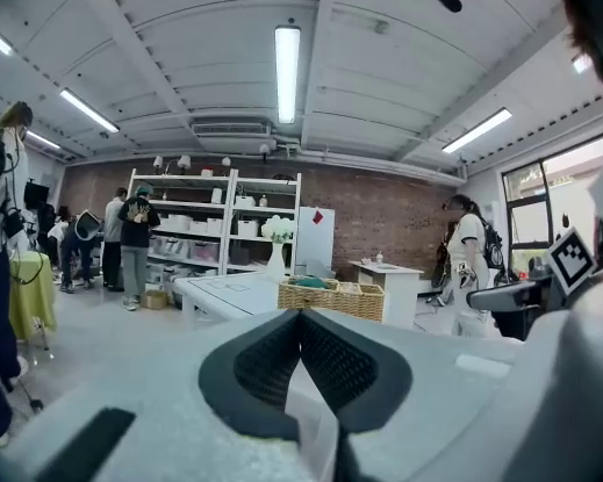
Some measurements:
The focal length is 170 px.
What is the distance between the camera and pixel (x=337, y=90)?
Around 172.7 cm.
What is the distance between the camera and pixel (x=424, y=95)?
Around 152.8 cm.
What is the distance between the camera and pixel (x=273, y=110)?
Around 217.4 cm.
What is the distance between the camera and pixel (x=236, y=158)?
Around 305.1 cm.
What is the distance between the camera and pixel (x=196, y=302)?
Around 58.2 cm.
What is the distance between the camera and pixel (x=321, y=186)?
Around 318.0 cm.
